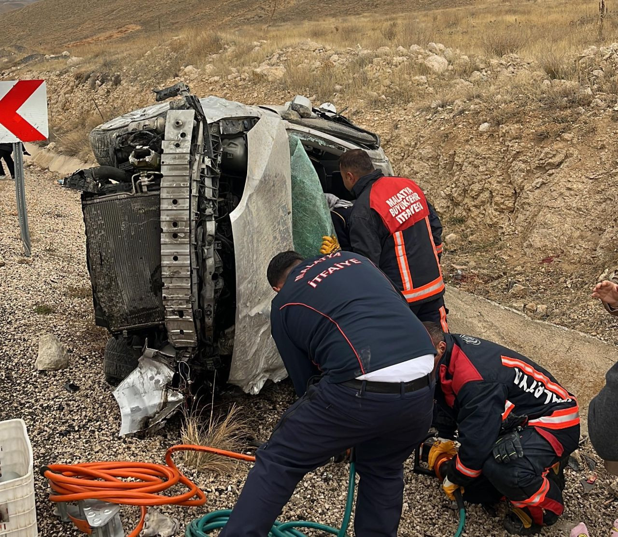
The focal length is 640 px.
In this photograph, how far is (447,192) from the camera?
8.55m

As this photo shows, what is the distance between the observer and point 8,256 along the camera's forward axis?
250 inches

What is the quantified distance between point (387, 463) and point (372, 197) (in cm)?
195

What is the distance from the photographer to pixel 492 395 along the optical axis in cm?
327

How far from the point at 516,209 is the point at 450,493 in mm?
5040

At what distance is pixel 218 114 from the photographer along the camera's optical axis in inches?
163

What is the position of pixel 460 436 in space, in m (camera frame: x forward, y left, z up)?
(3.32, -0.79, -0.87)

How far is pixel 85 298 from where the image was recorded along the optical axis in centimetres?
560

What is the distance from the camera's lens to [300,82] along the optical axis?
41.5 ft

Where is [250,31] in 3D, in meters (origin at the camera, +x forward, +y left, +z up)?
(20.83, 1.90, 7.73)

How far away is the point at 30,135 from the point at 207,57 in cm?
1082

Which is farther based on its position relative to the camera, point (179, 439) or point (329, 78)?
point (329, 78)

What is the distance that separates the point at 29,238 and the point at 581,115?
6.60 m

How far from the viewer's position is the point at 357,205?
4332 mm

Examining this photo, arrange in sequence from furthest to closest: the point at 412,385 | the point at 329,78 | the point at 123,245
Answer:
the point at 329,78 → the point at 123,245 → the point at 412,385

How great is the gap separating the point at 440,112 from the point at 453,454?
22.5ft

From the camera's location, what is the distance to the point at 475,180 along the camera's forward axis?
324 inches

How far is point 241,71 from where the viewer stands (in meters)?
14.5

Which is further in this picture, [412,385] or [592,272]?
[592,272]

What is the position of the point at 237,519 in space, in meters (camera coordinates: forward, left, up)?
(2.62, 0.29, -1.03)

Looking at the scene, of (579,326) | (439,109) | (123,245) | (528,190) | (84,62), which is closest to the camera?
(123,245)

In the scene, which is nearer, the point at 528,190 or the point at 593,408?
the point at 593,408

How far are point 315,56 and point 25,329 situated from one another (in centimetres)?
1052
